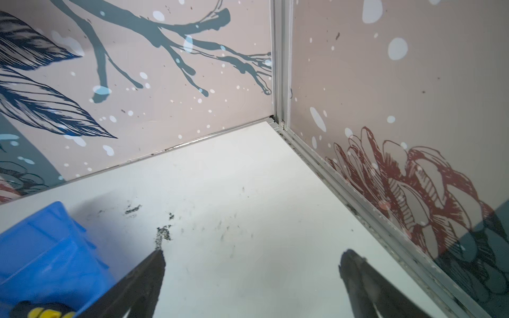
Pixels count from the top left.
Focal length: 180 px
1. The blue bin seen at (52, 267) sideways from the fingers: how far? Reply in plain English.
Compared with the fingertips, the blue bin seen at (52, 267) sits off to the side by 28.7 cm left.
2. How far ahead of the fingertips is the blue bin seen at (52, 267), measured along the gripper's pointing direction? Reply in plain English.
Projected onto the approach axis, the distance from the fingertips to the blue bin seen at (52, 267) comes to 10.3 cm.
